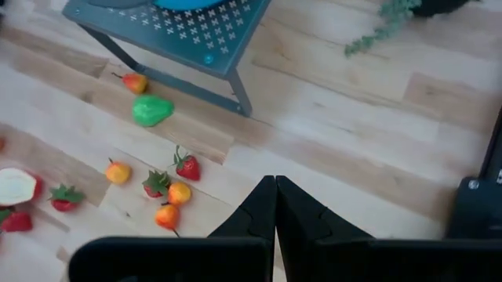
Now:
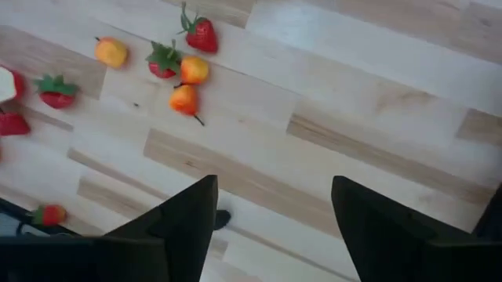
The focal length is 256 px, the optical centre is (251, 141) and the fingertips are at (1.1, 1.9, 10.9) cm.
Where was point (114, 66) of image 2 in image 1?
[117, 183]
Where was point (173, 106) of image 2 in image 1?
[157, 221]
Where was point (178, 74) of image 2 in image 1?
[165, 195]
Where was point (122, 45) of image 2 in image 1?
[127, 167]
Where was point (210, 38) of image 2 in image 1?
[194, 171]
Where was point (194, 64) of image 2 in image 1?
[178, 190]
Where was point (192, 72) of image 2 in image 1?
[176, 196]
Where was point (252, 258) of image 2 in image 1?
out of view
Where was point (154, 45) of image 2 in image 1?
[150, 172]
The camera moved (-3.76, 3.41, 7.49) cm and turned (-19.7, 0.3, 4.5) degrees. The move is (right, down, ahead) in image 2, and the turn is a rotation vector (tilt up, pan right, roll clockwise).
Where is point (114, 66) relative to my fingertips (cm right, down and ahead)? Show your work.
Same point in image 1: (117, 183)
Lens distortion: small
With the camera's turn undone = (117, 183) rotated by (19.7, -0.3, -4.5) degrees = (116, 105)
Parallax in y = 105 - 66 = 39 px
Pixels from centre = 105 - 141 = -36 px
Depth = (focal length * move down - pixels from centre * move ahead) / parallax = (256 * 3.41 - (-36) * 7.49) / 39 = (872.96 - (-269.64)) / 39 = 1142.6 / 39 = 29.3 cm
Right of the camera: about -16.0 cm
Down from the camera: about -8.7 cm
Offset = (right, down, depth) - fingertips = (-16.0, -8.7, 29.3) - (1.1, 1.9, 10.9) = (-17.1, -10.6, 18.4) cm
Between the fingers? no
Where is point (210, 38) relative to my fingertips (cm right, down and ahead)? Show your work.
Same point in image 1: (194, 171)
Lens distortion: small
With the camera's turn undone = (194, 171) rotated by (19.7, -0.3, -4.5) degrees = (191, 86)
Parallax in y = 86 - 38 = 48 px
Pixels from centre = 86 - 141 = -55 px
Depth = (focal length * move down - pixels from centre * move ahead) / parallax = (256 * 3.41 - (-55) * 7.49) / 48 = (872.96 - (-411.95)) / 48 = 1284.91 / 48 = 26.8 cm
Right of the camera = (x - centre x) * depth / focal length = (210 - 251) * 26.8 / 256 = -4.3 cm
Down from the camera = (y - centre y) * depth / focal length = (38 - 141) * 26.8 / 256 = -10.8 cm
Offset = (right, down, depth) - fingertips = (-4.3, -10.8, 26.8) - (1.1, 1.9, 10.9) = (-5.4, -12.7, 15.9) cm
Between the fingers? no
